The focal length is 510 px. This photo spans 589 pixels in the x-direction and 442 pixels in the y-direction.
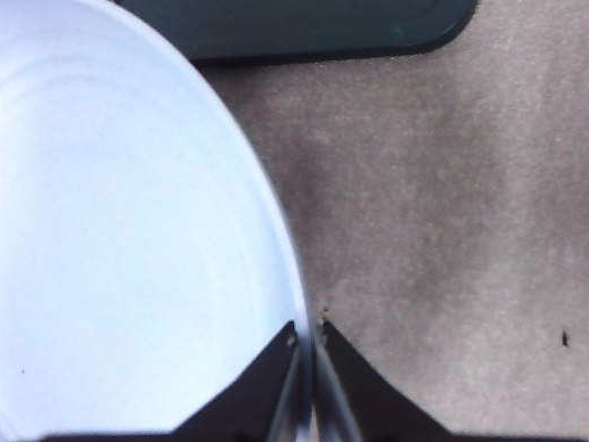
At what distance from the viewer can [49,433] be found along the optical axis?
0.638 feet

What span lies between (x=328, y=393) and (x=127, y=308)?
9.8cm

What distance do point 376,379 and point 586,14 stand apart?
0.610ft

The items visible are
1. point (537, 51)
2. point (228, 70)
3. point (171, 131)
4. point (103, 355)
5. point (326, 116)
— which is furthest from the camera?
point (228, 70)

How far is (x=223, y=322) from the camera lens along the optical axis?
6.32 inches

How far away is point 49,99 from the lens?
0.564 ft

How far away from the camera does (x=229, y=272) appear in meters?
0.158

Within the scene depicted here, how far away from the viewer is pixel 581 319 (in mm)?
192

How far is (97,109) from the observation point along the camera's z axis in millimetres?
166

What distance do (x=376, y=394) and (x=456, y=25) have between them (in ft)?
0.593

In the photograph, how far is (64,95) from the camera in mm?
169

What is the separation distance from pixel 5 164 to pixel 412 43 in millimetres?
169

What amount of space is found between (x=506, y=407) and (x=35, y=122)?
0.663 ft

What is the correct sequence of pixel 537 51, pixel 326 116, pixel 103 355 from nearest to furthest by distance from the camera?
pixel 103 355 → pixel 537 51 → pixel 326 116

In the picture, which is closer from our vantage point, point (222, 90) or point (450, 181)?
point (450, 181)

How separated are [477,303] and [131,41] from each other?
15.9 centimetres

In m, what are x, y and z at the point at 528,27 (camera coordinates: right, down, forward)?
(0.097, -0.080, 0.214)

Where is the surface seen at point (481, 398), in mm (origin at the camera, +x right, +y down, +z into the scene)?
(75, 71, 203)

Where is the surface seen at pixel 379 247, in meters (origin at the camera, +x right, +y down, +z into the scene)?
(0.038, 0.012, 0.228)

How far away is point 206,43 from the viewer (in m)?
0.274

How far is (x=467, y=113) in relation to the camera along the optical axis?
0.219 m

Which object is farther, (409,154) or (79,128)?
(409,154)
